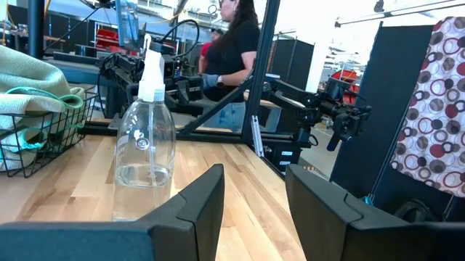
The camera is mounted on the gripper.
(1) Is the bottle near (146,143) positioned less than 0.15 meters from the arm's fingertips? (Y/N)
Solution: N
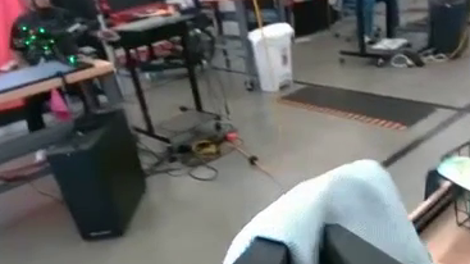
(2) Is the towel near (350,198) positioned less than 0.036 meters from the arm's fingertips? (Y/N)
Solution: Y
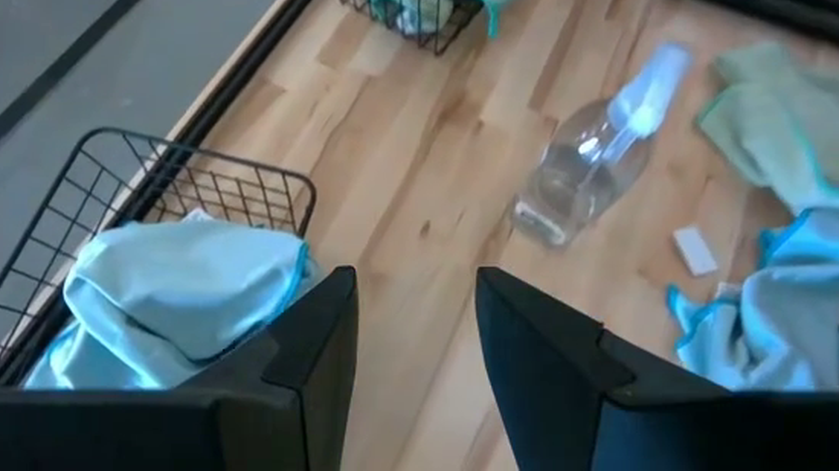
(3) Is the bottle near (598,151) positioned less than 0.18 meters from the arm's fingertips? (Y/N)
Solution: N
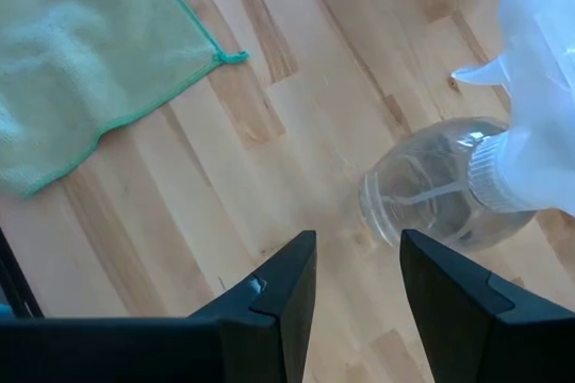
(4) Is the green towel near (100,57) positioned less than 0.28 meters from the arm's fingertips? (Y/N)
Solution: N
